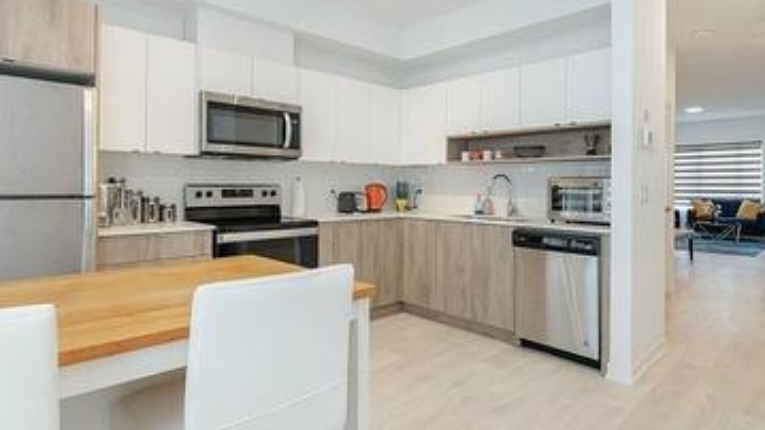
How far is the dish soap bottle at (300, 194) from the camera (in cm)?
383.0
